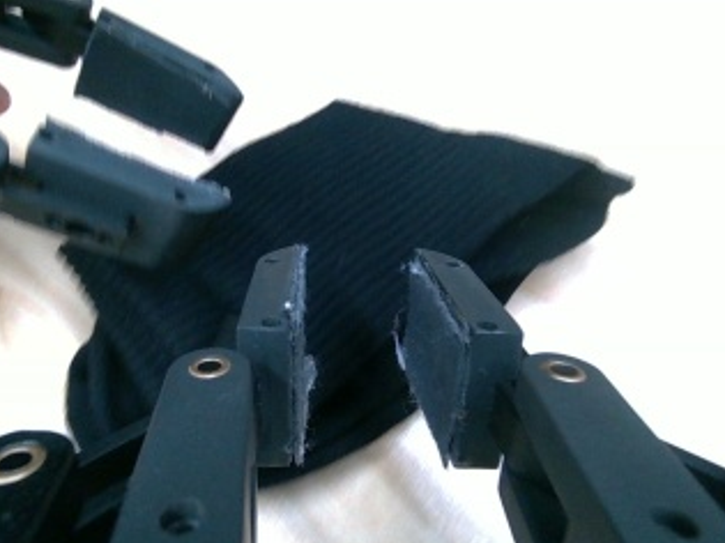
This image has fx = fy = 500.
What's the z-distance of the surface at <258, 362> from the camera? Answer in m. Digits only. 0.070
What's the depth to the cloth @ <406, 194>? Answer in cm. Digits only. 14.8
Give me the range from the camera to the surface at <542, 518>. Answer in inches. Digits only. 2.5
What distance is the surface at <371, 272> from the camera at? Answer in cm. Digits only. 13.2
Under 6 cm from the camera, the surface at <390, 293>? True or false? False
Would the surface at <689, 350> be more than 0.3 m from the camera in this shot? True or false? False
